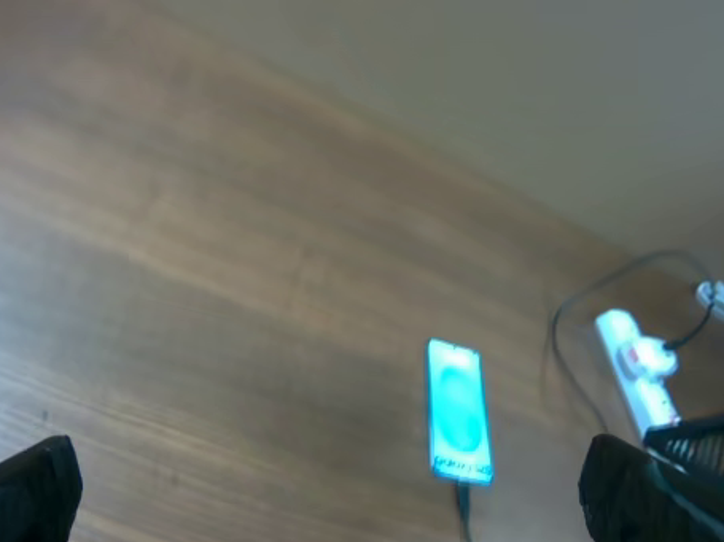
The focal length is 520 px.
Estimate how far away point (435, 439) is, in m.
0.502
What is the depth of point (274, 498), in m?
0.411
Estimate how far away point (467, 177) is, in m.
0.784
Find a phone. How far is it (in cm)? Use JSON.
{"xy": [457, 414], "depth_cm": 53.1}
